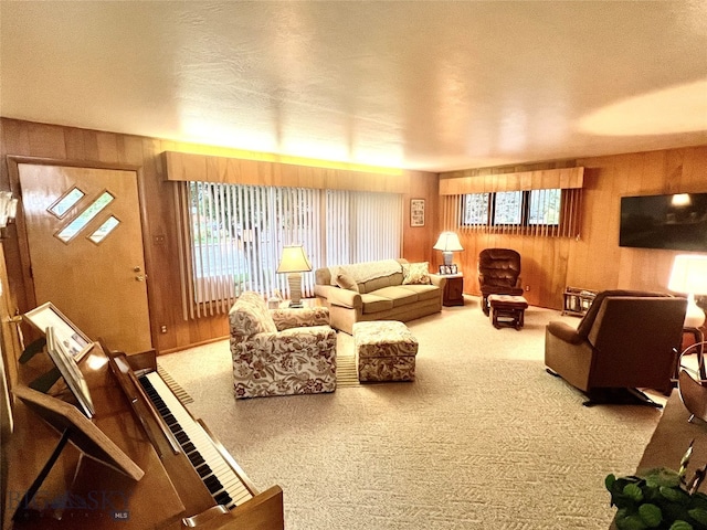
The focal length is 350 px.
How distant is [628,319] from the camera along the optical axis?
2650 mm

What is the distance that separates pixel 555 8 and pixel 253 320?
265cm

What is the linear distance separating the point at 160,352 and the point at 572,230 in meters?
5.84

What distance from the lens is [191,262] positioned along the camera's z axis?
407 cm

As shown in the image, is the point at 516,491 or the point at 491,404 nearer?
the point at 516,491

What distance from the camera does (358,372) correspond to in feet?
10.7

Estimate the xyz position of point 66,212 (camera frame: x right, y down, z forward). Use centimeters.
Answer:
(-267, -49, 324)

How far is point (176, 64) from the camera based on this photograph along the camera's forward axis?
1.87 meters

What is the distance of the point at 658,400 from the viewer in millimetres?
2938

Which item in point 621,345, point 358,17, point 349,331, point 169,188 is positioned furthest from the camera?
point 349,331

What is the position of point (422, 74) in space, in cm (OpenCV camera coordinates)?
(40, -111, 203)

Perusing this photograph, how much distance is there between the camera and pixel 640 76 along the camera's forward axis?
206 centimetres

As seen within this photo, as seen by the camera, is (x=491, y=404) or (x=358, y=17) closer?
(x=358, y=17)

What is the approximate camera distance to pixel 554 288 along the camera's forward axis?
5605 millimetres

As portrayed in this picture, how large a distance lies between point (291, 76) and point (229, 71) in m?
0.34

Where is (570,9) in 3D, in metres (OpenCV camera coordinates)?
(0.86, -1.01, 1.38)

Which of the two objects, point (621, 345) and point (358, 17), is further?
point (621, 345)

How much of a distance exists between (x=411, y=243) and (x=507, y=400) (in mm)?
4192

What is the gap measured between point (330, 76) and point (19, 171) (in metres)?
2.87

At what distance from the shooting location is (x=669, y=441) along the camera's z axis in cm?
139

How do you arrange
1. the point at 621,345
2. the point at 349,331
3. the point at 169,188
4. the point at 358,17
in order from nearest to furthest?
the point at 358,17, the point at 621,345, the point at 169,188, the point at 349,331

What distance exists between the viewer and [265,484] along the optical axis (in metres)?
2.04

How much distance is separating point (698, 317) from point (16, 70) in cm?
581
